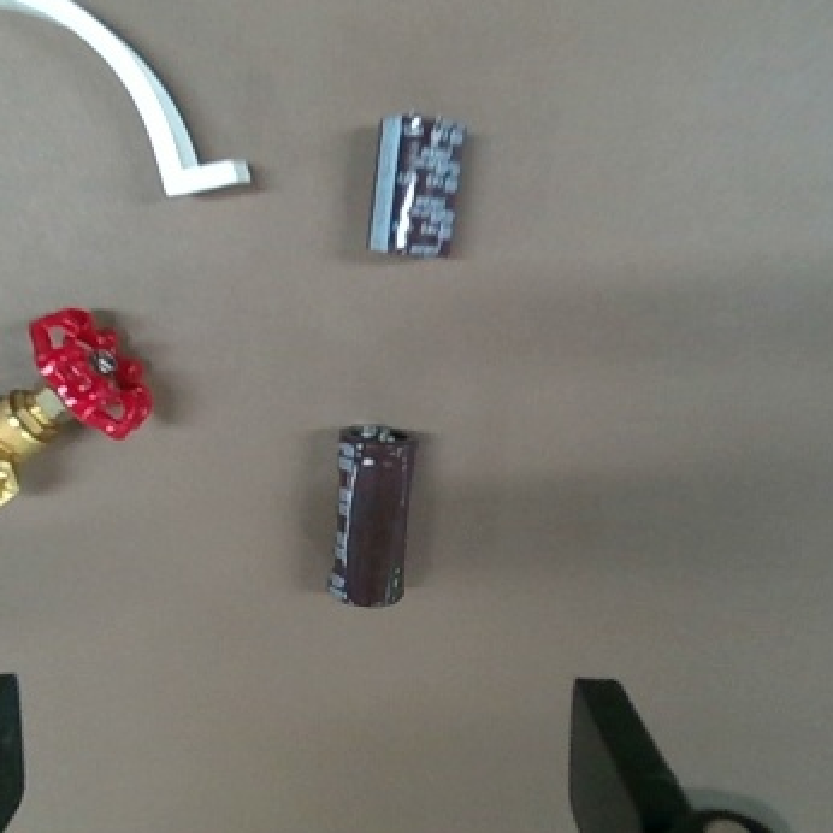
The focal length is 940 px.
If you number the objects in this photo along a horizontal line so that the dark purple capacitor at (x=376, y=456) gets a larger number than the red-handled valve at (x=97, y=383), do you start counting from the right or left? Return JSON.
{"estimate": "left"}
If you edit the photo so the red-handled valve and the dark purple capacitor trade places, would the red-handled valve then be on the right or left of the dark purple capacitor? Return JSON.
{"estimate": "right"}
